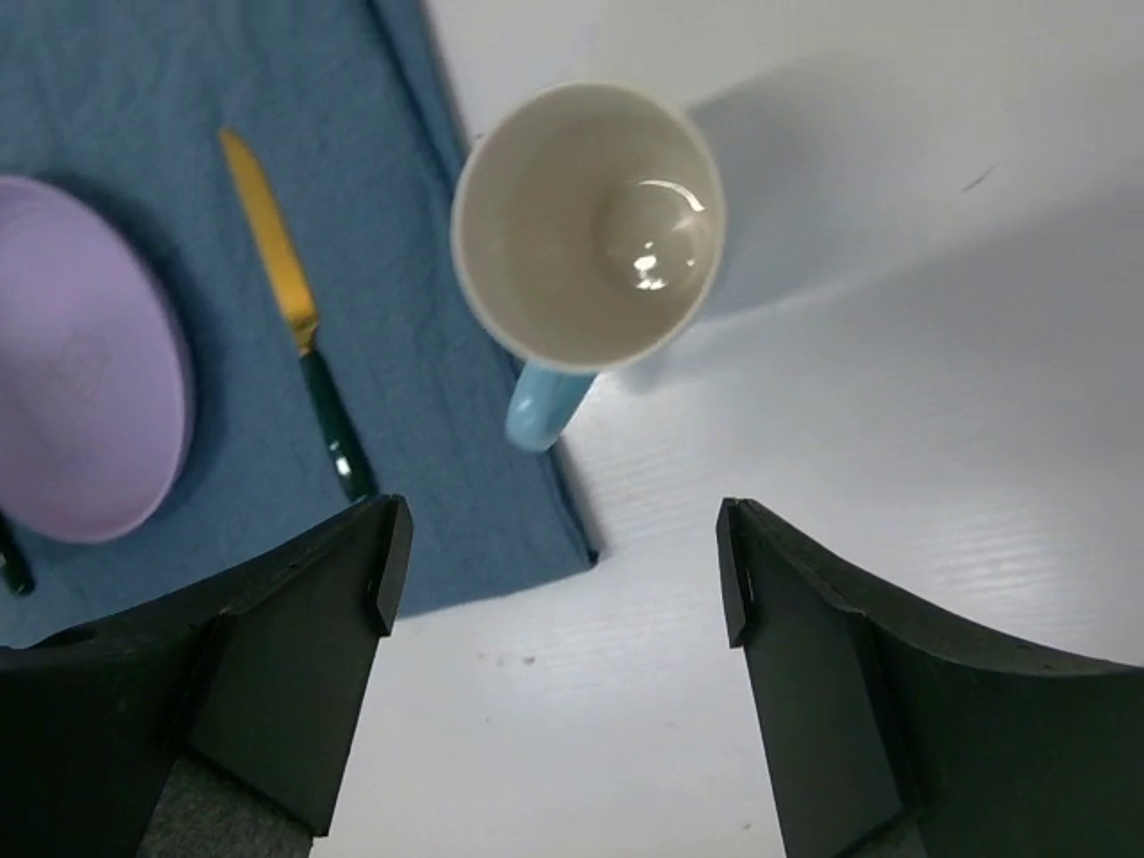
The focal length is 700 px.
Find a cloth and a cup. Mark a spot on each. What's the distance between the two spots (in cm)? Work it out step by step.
Cloth: pixel (120, 90), depth ≈ 35.1 cm
Cup: pixel (590, 206), depth ≈ 27.6 cm
Difference across the image ≈ 25.2 cm
Depth difference = 35.1 - 27.6 = 7.5 cm
Straight-line distance = √(difference across the image² + depth difference²) = √(25.2² + 7.5²) = 26.3 cm
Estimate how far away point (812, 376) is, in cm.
28.7
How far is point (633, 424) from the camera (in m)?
0.31
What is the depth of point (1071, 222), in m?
0.25
